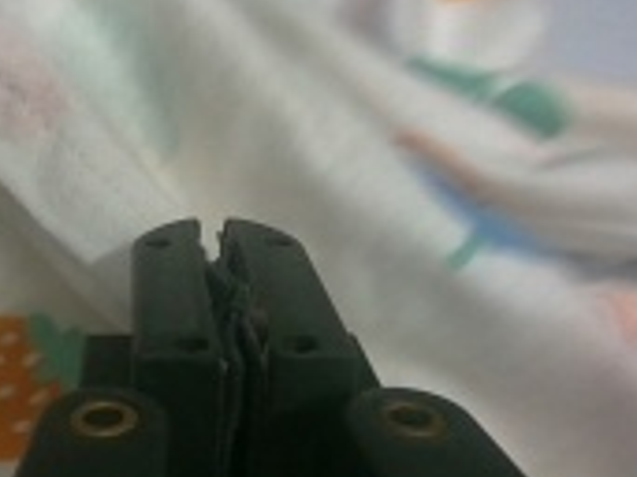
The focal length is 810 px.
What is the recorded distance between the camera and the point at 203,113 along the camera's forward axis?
133 mm

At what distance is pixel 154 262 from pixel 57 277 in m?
0.032

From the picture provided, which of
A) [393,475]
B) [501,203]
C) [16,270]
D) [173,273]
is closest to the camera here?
[393,475]

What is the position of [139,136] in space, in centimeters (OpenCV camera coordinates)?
(-2.9, -1.7, 13.1)

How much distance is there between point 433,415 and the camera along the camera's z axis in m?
0.076

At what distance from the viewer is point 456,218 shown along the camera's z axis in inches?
4.79

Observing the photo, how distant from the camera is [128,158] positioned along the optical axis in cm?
11.2

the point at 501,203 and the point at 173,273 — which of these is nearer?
the point at 173,273

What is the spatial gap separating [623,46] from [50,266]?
0.525 feet

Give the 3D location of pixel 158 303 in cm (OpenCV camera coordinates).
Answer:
(-1.7, 0.7, 8.5)

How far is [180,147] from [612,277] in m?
0.089

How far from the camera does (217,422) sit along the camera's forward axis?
7.7 centimetres

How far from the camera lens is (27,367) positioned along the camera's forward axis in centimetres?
11.0

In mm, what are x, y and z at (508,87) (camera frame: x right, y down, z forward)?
(31, -26, 149)

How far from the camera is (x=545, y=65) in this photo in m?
0.207

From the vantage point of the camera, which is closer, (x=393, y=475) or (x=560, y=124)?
(x=393, y=475)

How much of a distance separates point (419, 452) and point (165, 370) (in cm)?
2.4

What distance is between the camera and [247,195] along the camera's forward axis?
0.433ft

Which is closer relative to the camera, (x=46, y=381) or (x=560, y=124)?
(x=46, y=381)

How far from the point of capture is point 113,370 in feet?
0.267

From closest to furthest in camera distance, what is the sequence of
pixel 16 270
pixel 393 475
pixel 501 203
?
pixel 393 475
pixel 16 270
pixel 501 203

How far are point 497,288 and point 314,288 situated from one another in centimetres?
3.3

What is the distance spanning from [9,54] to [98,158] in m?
0.019
